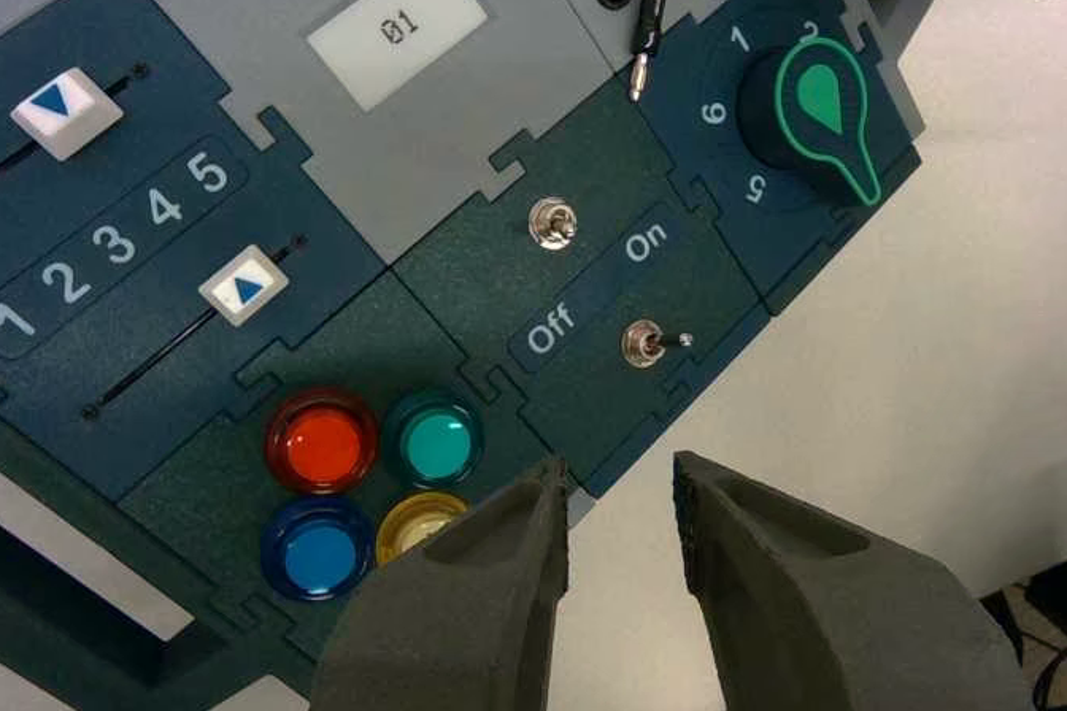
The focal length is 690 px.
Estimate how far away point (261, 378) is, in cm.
20.0
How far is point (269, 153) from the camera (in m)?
0.193
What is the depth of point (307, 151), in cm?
19.7
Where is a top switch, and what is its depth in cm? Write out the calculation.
Location: (65, 113)
Endpoints: (35, 139), (98, 88)
Size in pixels = √((98 − 35)² + (139 − 88)²) = 81 px
True size ≈ 1.9 cm
Depth = focal length × true size / size in pixels = 690 × 1.9 / 81 = 16.2 cm
